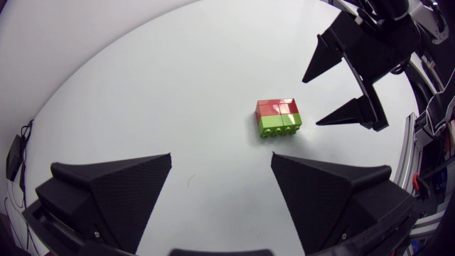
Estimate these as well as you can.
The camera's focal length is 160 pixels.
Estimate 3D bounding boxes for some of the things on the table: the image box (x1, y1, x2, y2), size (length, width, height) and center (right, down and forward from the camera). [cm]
red and green toy brick: [255, 99, 302, 137], [6.8, 5.2, 3.1], [7.8, -1.2, 24.8] cm

